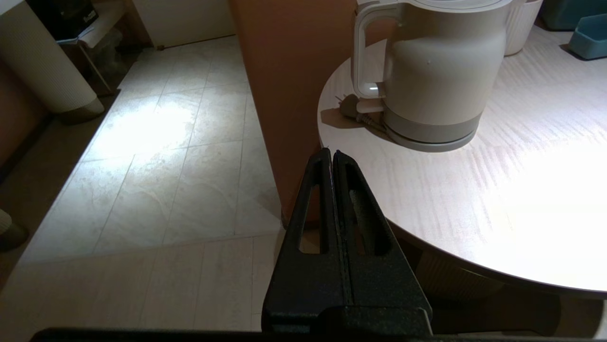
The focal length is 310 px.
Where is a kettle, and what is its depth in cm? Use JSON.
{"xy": [446, 45], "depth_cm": 34.0}
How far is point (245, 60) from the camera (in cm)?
74.1
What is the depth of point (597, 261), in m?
0.293
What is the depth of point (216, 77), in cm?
212.6
